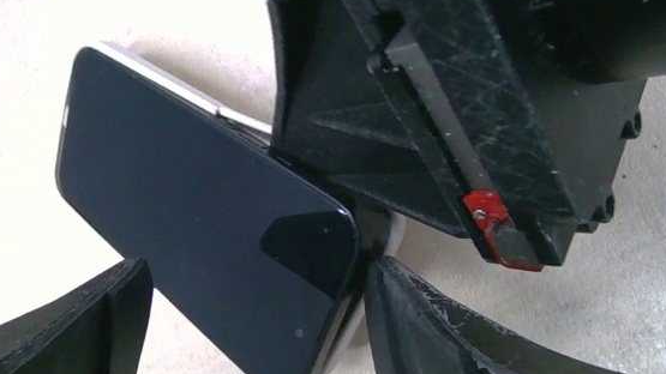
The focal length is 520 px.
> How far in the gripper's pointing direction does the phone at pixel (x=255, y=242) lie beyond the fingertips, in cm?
1.4 cm forward.
